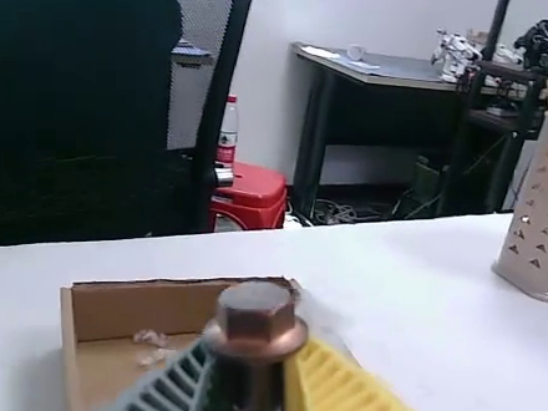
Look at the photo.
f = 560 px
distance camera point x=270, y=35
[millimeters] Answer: 2331 millimeters
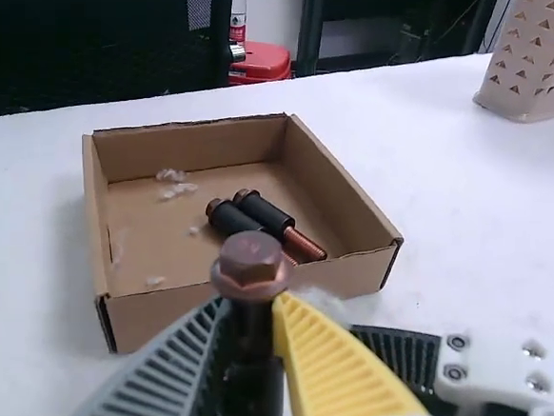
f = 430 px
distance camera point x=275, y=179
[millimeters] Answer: 302 millimeters
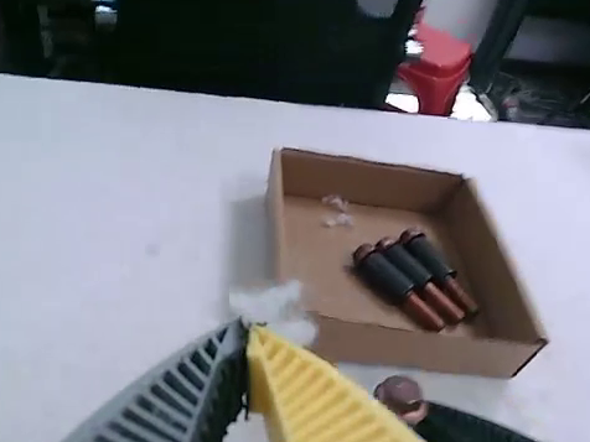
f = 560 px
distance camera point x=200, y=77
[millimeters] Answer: 838 millimeters
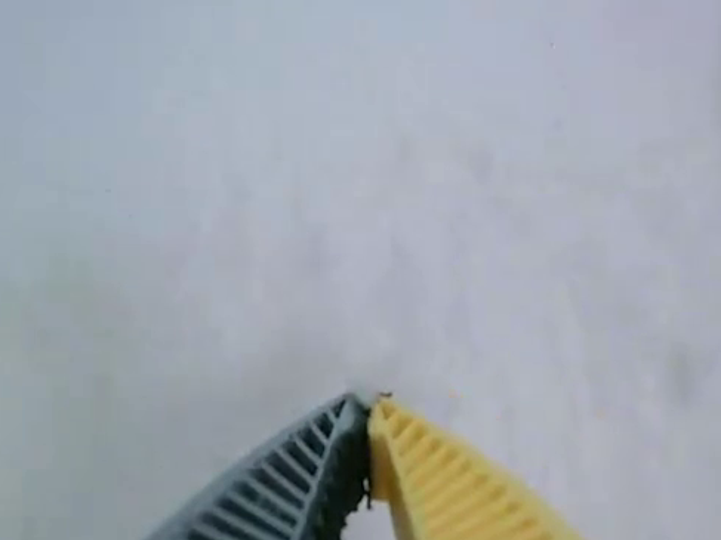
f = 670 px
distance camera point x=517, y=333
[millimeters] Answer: 179 millimeters
